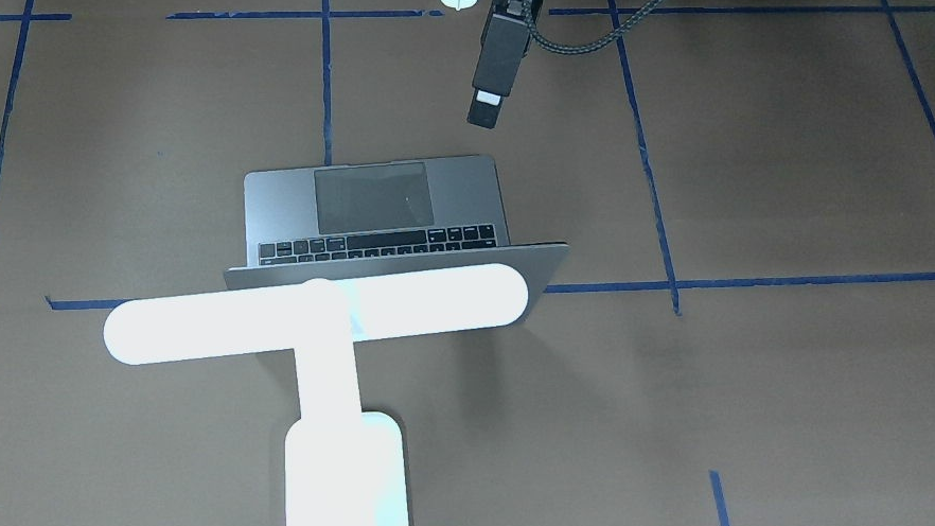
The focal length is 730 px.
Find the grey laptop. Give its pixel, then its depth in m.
(309, 224), 0.860 m
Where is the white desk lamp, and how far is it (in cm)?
(349, 470), 43.5 cm
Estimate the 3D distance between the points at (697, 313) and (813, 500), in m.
0.219
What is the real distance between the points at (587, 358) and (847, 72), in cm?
57.0
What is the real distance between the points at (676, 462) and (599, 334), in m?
0.153
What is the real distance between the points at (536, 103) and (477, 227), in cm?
20.4
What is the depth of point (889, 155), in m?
0.943
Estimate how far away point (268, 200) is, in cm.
87.2
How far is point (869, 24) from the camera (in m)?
1.033
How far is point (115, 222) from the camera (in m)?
0.860
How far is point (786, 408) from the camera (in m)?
0.806
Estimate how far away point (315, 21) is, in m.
0.993
